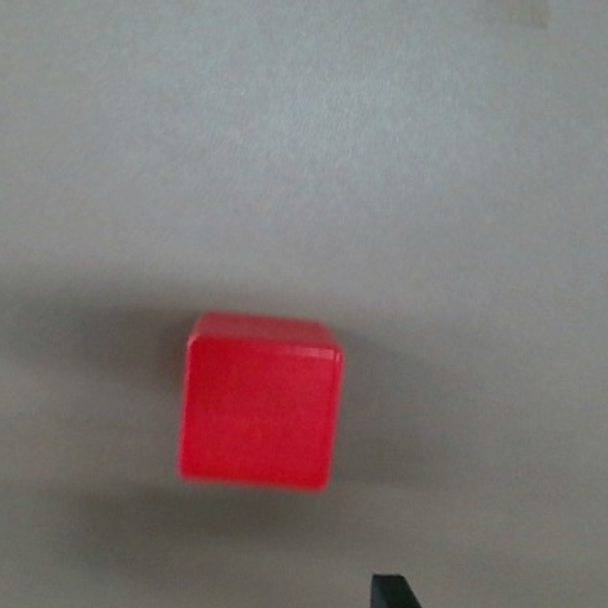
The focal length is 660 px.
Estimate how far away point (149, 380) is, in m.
0.26
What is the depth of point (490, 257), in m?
0.25
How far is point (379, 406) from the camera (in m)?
0.26
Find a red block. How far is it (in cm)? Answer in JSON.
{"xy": [260, 374], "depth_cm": 20.9}
